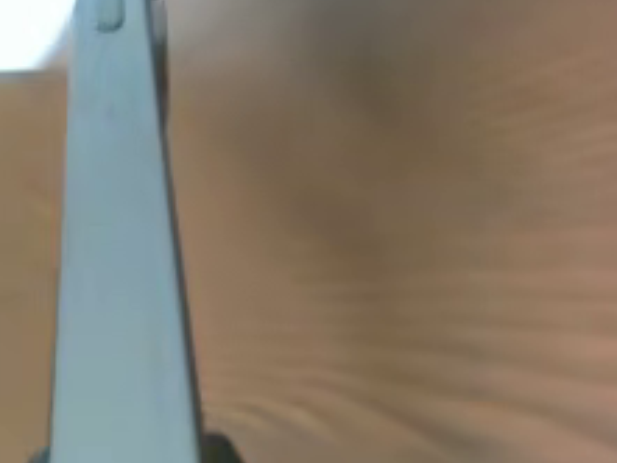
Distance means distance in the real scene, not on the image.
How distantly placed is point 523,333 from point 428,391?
0.06 m

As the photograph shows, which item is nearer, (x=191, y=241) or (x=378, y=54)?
(x=378, y=54)

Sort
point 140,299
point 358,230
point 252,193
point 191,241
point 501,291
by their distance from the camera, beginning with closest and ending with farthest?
point 140,299
point 501,291
point 358,230
point 252,193
point 191,241

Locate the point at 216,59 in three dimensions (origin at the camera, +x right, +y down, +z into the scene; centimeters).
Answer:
(-5.1, -9.4, 49.4)

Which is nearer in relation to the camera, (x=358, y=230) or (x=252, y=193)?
(x=358, y=230)

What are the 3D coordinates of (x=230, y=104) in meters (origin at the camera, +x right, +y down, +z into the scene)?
(-0.042, -0.067, 0.482)

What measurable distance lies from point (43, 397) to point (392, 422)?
1.857 feet

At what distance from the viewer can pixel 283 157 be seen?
439 mm

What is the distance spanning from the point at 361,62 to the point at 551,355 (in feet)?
0.45

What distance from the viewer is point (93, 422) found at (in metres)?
0.08

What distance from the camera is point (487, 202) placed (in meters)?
0.32

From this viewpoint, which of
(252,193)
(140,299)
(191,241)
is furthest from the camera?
(191,241)

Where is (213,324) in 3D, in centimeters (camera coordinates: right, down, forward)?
(-5.7, 5.4, 53.5)

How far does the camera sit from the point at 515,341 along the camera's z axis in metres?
0.32

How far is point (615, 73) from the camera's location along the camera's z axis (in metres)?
0.27

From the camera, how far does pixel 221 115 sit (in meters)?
0.49

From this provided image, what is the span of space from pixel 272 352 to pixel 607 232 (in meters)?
0.22

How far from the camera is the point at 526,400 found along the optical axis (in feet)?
1.04

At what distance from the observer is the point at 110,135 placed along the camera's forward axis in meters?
0.10

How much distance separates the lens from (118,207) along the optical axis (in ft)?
0.31

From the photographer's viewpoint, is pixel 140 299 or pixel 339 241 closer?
pixel 140 299

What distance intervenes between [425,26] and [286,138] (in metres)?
0.11

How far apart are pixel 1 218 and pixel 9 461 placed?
0.23 m
